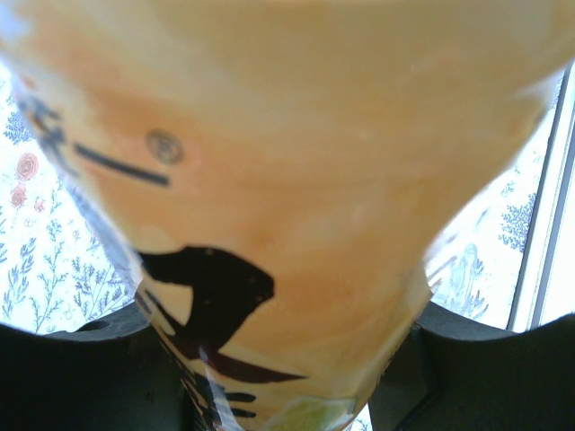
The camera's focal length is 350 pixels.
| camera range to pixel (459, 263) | 31.8 cm. |
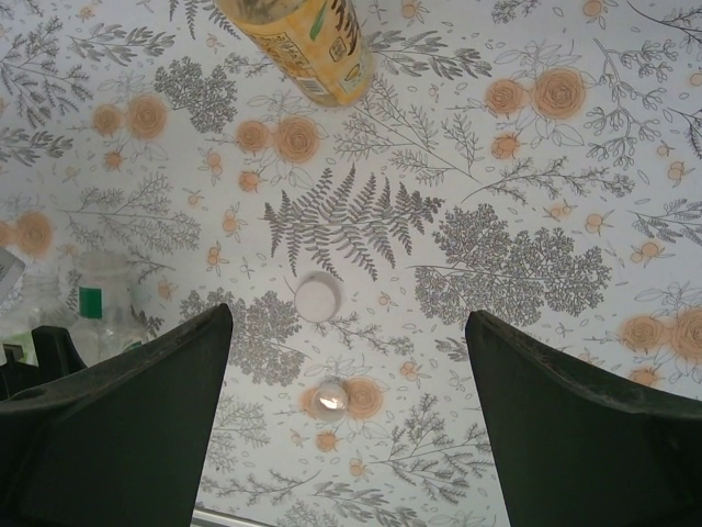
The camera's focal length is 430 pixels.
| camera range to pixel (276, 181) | 38.5 cm. |
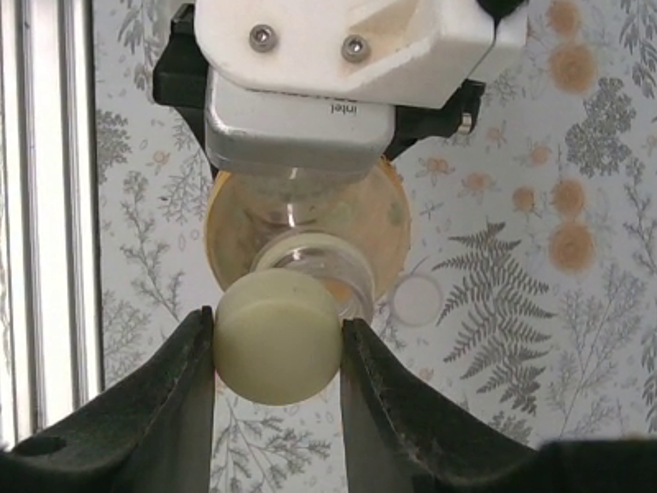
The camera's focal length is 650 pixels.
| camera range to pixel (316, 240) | 15.7 cm. |
